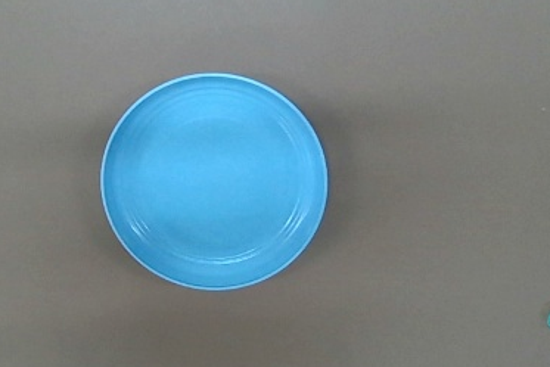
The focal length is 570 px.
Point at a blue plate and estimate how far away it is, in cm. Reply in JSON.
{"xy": [214, 170], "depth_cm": 51.6}
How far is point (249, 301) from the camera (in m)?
0.555
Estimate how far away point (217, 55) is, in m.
0.492
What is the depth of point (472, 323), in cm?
55.5
